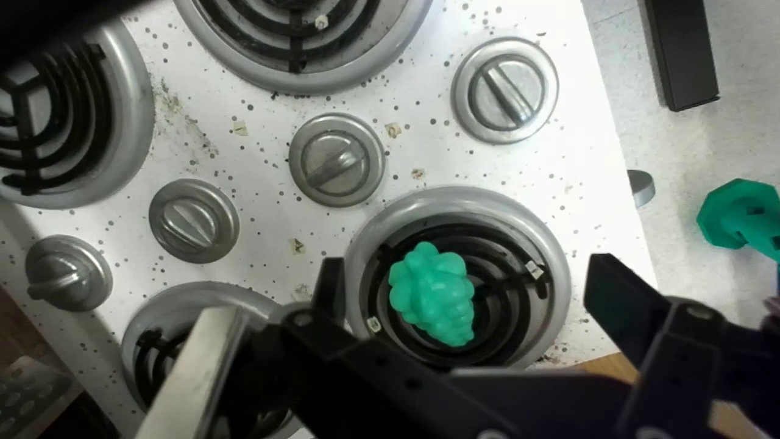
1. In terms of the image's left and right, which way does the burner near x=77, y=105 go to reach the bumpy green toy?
Right.
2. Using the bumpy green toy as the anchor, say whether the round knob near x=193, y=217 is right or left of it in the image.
Left.
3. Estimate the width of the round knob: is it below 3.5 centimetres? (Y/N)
N.
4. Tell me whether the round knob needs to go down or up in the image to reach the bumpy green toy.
Down.
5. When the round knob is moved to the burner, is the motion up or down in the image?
Up.
